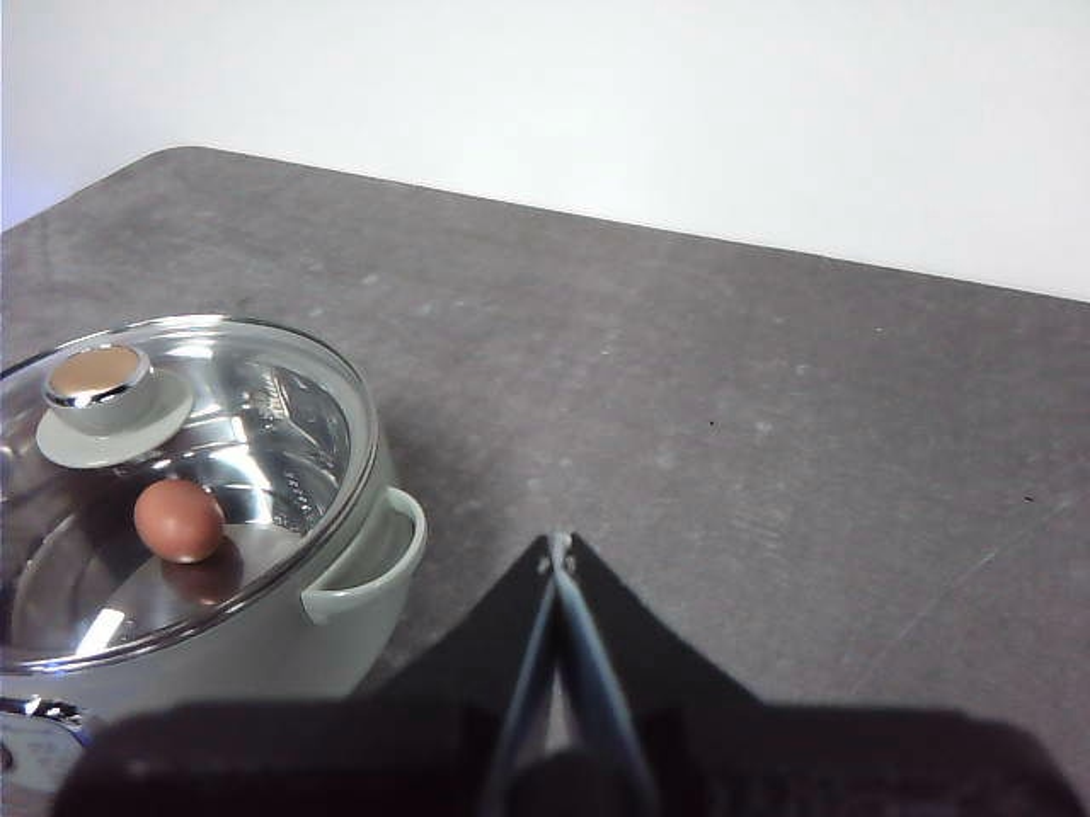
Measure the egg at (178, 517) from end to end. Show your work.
Actual size ≈ 4.5 cm
Edge pixels: (178, 480), (178, 562)
Size in pixels = 562 - 480 = 82 px
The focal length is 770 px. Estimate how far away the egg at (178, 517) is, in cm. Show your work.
Depth = focal length · actual size / size in pixels = 770 · 4.5 / 82 = 42.3 cm
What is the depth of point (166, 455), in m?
0.485
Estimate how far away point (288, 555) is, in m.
0.350
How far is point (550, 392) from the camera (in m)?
0.633
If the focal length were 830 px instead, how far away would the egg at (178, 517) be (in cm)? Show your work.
Depth = focal length · actual size / size in pixels = 830 · 4.5 / 82 = 45.5 cm
